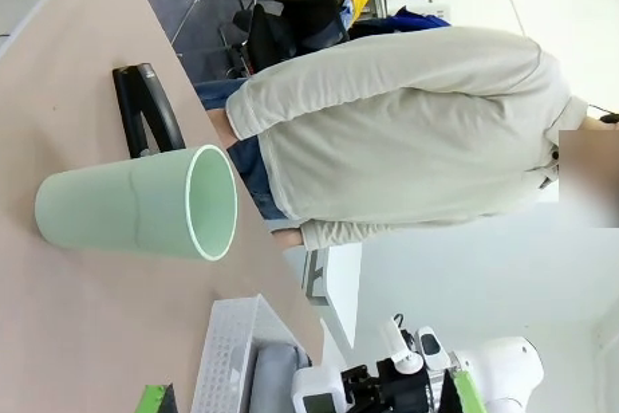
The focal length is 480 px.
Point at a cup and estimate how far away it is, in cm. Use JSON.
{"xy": [142, 201], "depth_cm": 33.3}
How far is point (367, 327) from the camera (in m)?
4.279
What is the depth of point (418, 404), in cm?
61.9
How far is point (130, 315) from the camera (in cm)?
51.8
